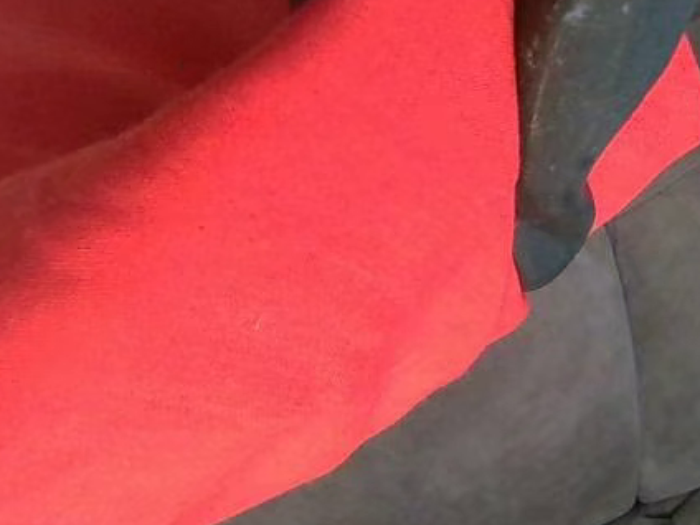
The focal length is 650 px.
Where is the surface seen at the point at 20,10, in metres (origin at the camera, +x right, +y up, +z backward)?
(-0.047, 0.036, -0.096)

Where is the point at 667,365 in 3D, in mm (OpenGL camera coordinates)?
(299, -97, -590)

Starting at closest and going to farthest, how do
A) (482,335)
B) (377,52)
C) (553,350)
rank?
1. (377,52)
2. (482,335)
3. (553,350)

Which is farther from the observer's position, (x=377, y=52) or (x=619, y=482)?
(x=619, y=482)

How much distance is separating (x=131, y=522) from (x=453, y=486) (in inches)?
23.20

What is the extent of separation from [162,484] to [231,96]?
4.1cm

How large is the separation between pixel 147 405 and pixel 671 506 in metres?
0.922

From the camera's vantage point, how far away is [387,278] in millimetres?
64

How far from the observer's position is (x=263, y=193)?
58mm

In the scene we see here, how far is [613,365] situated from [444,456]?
0.573 ft

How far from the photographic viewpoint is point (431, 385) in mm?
88

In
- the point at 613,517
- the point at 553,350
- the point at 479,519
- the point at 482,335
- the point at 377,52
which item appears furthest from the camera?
the point at 613,517

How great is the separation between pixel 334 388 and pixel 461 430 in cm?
53.2

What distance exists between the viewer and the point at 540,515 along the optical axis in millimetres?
716

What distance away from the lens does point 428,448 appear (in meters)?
0.576

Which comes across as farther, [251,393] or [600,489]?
[600,489]

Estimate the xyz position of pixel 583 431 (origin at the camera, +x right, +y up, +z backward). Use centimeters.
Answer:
(22.8, -16.5, -61.9)

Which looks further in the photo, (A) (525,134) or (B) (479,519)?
(B) (479,519)

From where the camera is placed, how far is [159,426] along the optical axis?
2.58 inches

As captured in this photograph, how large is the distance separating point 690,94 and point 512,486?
625mm

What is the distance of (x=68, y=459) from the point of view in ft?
0.218

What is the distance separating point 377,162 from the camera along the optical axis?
5.8cm

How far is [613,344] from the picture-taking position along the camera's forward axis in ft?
1.851
